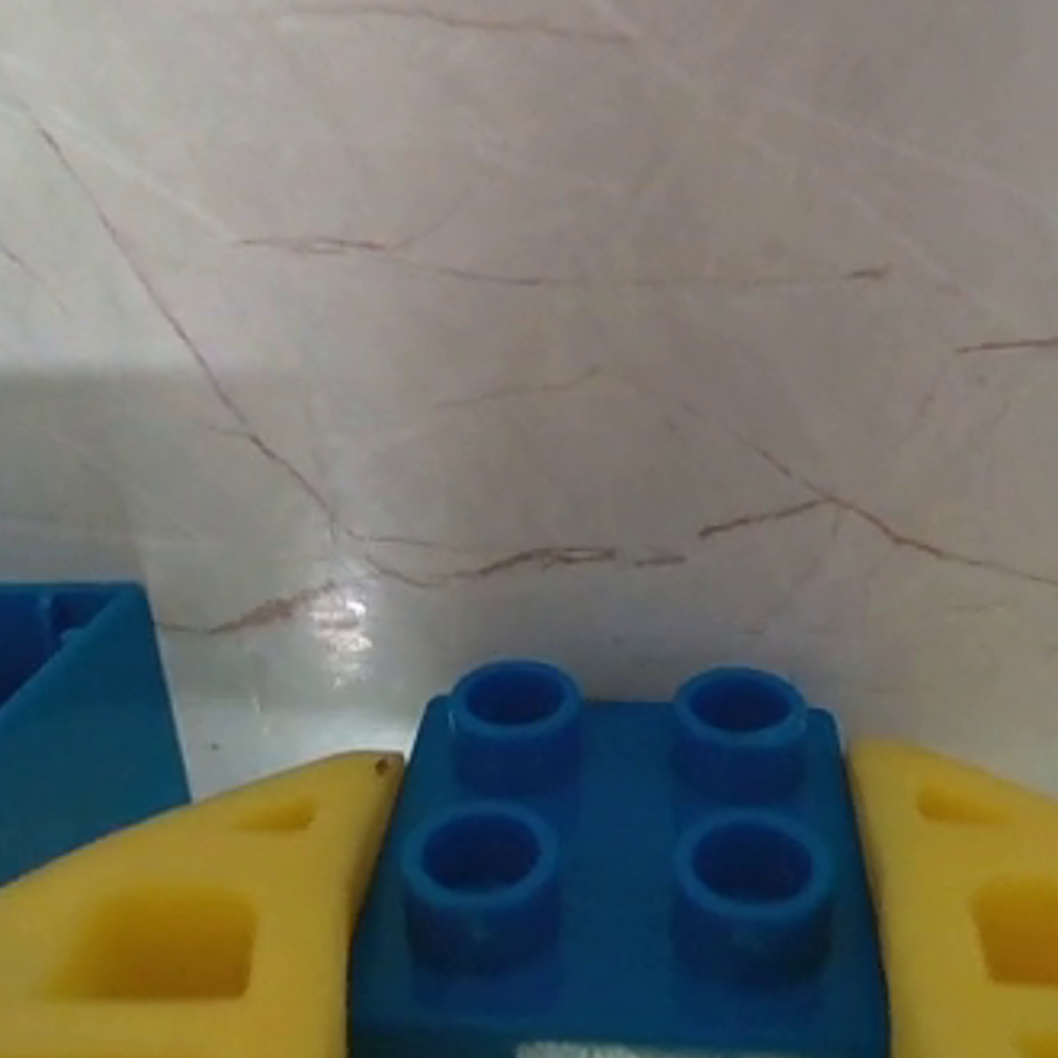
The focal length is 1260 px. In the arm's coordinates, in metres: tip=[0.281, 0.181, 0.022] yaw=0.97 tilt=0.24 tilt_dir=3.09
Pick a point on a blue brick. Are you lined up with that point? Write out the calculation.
Blue brick: pixel (617, 873)
Going straight down, the gripper lands at: (614, 822)
Error right in the image ≈ 0.002 m
Error up in the image ≈ 0.008 m, ignoring height (the point only appears below the landing spot because of the viewpoint)
Image right, in the arm's axes = (cos(yaw), sin(yaw)) = (cos(0.97), sin(0.97)) = (0.565, 0.825)
Image up, in the arm's axes = (-sin(yaw), cos(yaw)) = (-0.825, 0.565)
Move = error right · image right + error up · image up = 0.002 · (0.565, 0.825) + 0.008 · (-0.825, 0.565) = (-0.005, 0.006) m
New position = tip + move = (0.281, 0.181) + (-0.005, 0.006) = (0.276, 0.187) m
Length of the move = √((-0.005)² + 0.006²) = 0.008 m
Lined up (within 0.02 m)? 0.008 < 0.02, so yes
